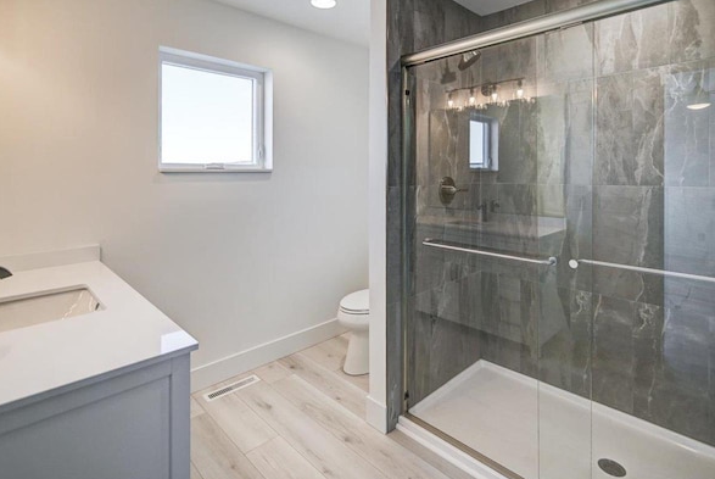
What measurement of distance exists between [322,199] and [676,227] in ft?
6.90

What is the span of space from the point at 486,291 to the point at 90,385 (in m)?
1.94

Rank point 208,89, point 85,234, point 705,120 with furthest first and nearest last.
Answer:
point 208,89 → point 85,234 → point 705,120

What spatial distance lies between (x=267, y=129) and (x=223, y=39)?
567mm

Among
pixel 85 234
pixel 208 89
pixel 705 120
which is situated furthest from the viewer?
pixel 208 89

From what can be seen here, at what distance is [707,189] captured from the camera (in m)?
1.66

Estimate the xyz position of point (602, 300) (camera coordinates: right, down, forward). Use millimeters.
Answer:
(1222, 304, 1965)

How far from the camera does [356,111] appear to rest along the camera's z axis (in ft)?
10.3

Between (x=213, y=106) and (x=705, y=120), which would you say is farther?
(x=213, y=106)

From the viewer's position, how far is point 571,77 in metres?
1.91

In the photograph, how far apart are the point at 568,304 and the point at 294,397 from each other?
157cm

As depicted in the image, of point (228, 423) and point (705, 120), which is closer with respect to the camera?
point (705, 120)

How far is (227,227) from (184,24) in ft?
3.77

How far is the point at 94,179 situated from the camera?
1.98 m

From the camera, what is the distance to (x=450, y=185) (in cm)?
217

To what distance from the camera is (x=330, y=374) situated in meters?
2.57

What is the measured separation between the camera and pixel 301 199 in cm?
285

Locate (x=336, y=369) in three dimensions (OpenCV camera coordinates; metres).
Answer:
(-0.14, 0.86, 2.63)

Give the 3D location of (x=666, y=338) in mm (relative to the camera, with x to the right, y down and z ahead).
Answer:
(1428, 455, 1811)

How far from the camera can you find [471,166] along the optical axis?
7.22 ft

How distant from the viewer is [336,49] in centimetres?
295

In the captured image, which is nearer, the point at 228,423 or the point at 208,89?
the point at 228,423

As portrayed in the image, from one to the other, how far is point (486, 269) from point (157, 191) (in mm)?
1878
